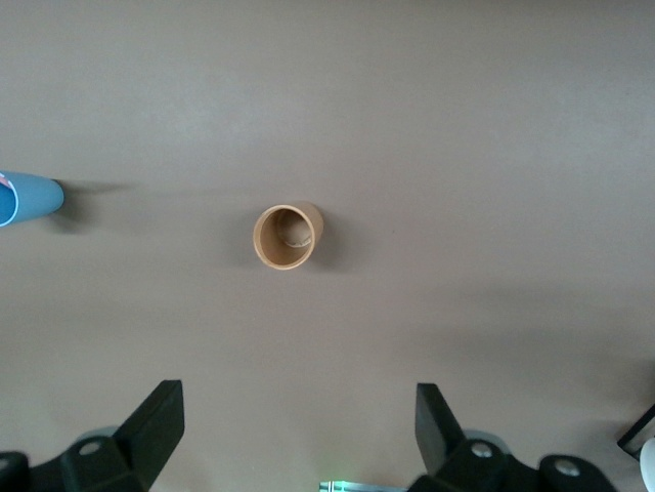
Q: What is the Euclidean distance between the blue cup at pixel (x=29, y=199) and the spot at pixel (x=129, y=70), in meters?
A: 0.242 m
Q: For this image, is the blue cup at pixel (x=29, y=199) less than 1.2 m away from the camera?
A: yep
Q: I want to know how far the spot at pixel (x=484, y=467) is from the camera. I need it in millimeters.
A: 97 mm
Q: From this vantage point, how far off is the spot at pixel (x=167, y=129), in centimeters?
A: 61.8 cm
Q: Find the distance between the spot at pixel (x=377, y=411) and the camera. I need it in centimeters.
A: 69.1 cm
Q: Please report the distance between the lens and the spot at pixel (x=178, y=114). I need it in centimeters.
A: 61.2 cm
